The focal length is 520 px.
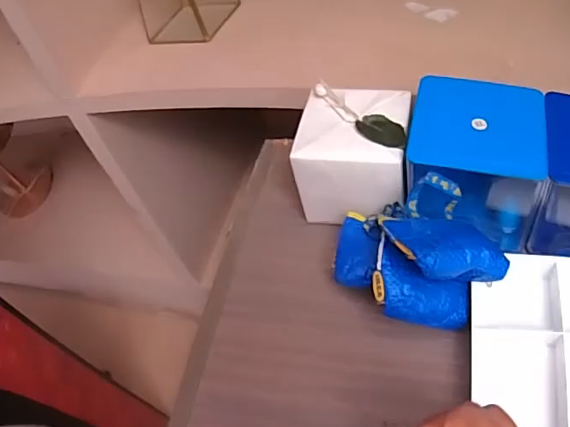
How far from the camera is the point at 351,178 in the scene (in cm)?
47.6

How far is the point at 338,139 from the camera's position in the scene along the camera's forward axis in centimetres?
47.1

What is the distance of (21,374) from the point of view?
0.609 meters

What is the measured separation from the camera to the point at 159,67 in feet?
2.311

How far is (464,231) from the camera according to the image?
1.343ft

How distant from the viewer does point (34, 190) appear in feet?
4.646

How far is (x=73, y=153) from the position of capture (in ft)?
4.865

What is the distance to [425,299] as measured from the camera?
1.353 ft

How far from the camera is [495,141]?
424mm
